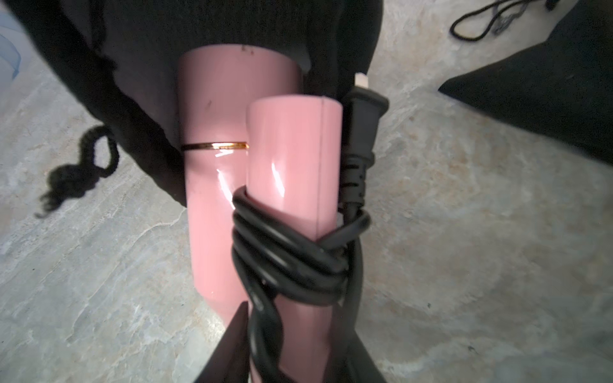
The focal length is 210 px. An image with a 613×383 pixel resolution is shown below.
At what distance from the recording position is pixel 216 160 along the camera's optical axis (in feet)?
0.298

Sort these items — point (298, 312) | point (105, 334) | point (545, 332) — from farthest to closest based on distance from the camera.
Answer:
1. point (105, 334)
2. point (545, 332)
3. point (298, 312)

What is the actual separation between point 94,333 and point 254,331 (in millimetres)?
240

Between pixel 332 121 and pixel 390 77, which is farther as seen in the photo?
pixel 390 77

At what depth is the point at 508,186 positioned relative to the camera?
17.5 cm

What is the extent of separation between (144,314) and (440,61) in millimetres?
365

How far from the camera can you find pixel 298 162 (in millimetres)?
69

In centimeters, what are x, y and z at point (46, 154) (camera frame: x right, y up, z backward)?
(-32.1, 4.5, -27.9)

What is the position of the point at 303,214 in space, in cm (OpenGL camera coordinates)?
(0.3, -0.7, -7.1)

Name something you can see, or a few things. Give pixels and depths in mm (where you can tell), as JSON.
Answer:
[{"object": "jutting plug", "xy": [361, 116]}, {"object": "pink plastic hair dryer", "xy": [231, 100], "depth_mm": 87}]

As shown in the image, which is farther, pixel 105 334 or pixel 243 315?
pixel 105 334

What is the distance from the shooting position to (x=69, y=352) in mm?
203

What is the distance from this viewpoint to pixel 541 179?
0.172 metres

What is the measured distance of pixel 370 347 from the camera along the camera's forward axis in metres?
0.162

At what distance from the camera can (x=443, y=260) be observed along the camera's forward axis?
169mm

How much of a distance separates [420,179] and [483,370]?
132 mm

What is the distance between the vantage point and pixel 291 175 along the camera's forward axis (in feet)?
0.229

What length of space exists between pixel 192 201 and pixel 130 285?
6.88 inches
